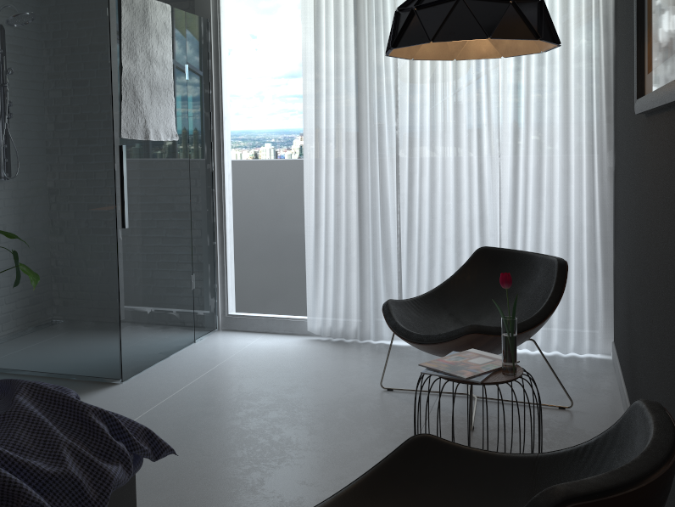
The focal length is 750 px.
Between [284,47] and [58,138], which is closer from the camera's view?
[58,138]

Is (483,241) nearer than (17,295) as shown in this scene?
No

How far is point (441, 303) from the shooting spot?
3982 millimetres

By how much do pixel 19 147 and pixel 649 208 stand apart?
126 inches

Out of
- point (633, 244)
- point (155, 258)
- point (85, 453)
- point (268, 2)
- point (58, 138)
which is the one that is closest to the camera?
point (85, 453)

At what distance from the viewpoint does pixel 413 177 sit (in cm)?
456

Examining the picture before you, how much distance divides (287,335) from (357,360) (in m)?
0.73

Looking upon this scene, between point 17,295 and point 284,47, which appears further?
point 284,47

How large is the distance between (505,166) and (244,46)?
1.89 metres

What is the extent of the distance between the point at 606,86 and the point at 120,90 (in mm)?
2682

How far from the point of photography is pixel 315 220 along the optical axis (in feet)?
15.6

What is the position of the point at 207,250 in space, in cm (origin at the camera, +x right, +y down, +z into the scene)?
(-87, -2, 496)

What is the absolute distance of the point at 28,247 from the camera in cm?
410

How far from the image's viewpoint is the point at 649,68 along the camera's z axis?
2456 mm

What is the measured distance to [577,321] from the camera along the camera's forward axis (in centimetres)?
444

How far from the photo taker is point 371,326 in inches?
189

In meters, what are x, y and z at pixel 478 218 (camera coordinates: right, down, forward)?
(0.84, -0.21, 4.50)

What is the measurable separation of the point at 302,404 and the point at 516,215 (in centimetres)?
169

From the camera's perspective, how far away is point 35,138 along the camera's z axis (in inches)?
157

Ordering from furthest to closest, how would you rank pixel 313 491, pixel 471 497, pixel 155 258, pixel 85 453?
1. pixel 155 258
2. pixel 313 491
3. pixel 471 497
4. pixel 85 453

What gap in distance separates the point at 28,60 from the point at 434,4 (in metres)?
2.53

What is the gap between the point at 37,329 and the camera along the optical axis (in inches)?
163

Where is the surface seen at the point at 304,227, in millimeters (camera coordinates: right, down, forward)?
(-222, -175, 4957)
